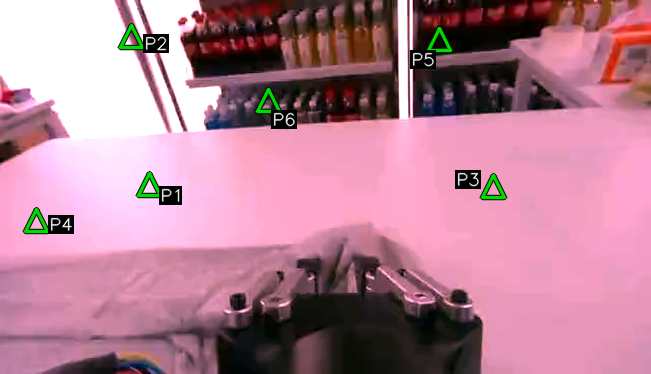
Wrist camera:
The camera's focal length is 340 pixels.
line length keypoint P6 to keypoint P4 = 45.5 inches
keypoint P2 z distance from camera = 80.3 inches
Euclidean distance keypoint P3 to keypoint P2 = 92.6 inches
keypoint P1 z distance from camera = 21.7 inches
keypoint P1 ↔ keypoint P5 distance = 44.1 inches
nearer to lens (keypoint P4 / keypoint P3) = Keypoint P3
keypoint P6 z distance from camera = 60.9 inches
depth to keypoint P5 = 48.3 inches
